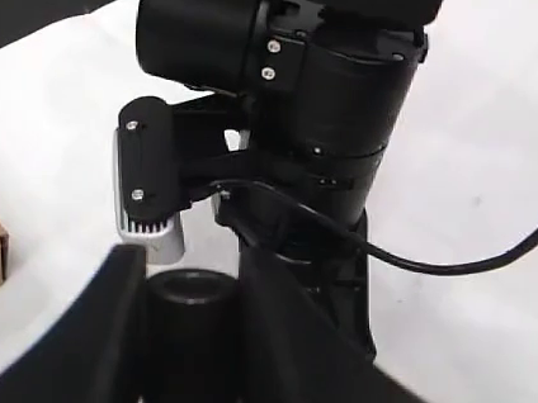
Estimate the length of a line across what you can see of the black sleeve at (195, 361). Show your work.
Physical size ≈ 1.6 cm
Edges: (145, 361), (241, 361)
Size in pixels = 241 − 145 = 96 px
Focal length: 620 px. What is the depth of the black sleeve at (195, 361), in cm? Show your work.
Distance from the camera = focal length × physical size / size in pixels = 620 × 1.6 / 96 = 10.3 cm
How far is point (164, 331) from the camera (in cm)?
10.1
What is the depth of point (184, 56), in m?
0.23
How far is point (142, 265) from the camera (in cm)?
10.5
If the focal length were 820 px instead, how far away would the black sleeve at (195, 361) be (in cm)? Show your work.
Distance from the camera = focal length × physical size / size in pixels = 820 × 1.6 / 96 = 13.7 cm
